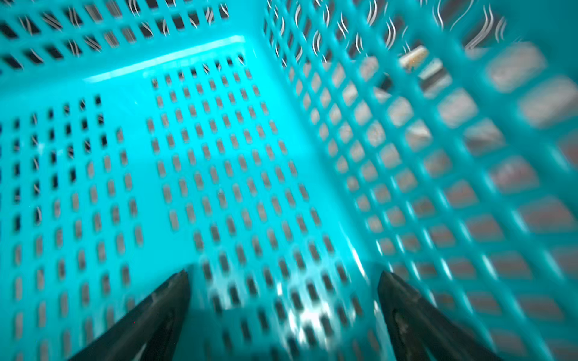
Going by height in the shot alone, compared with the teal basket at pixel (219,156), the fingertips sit lower.
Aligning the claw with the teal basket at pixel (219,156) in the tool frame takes 4 centimeters left and 4 centimeters up.
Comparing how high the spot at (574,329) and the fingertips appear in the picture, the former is lower.
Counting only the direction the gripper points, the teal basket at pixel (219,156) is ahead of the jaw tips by 6 centimeters.
